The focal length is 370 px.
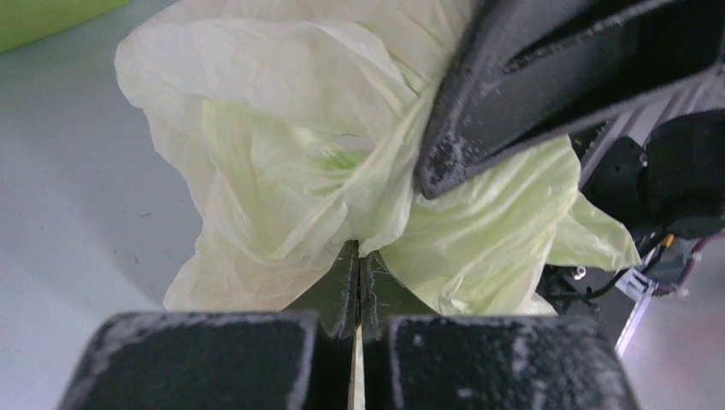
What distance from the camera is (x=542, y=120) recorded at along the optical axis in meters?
0.097

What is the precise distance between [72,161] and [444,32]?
342 millimetres

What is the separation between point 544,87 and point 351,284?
71mm

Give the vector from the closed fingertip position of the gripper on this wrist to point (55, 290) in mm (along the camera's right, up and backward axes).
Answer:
(-233, -46, -127)

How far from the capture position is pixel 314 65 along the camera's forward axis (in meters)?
0.101

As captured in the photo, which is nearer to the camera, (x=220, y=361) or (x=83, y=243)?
(x=220, y=361)

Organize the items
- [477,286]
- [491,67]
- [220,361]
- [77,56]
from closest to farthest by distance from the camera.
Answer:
1. [220,361]
2. [491,67]
3. [477,286]
4. [77,56]

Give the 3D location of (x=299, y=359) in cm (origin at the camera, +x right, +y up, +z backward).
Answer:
(-0.6, -1.4, -3.3)

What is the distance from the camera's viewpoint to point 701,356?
369 mm

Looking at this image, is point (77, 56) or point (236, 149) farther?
point (77, 56)

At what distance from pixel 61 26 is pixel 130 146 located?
12.8 cm

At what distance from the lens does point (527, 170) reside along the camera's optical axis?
0.335 feet

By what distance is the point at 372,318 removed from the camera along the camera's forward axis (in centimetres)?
7.9

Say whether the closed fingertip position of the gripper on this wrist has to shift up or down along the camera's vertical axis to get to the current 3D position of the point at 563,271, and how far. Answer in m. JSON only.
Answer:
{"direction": "down", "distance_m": 0.044}

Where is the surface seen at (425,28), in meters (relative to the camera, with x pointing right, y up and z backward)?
(0.015, 0.043, -0.089)

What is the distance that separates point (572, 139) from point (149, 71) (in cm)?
43.5

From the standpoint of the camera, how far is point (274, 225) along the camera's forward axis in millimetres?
127

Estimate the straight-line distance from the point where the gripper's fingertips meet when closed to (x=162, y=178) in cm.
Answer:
24.4

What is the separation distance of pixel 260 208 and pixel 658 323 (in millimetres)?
427

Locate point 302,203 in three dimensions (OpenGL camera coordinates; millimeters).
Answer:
(-20, 1, -117)

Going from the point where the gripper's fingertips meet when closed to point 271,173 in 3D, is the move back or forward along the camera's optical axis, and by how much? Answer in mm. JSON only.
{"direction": "back", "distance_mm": 26}

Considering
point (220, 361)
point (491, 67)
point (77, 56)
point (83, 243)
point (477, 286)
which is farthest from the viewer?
point (77, 56)

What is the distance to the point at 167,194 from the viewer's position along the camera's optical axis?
1.025ft

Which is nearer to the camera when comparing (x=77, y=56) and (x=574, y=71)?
(x=574, y=71)

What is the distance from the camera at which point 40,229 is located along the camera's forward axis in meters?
0.286

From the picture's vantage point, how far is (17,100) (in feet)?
1.016

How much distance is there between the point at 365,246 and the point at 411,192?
0.96 inches
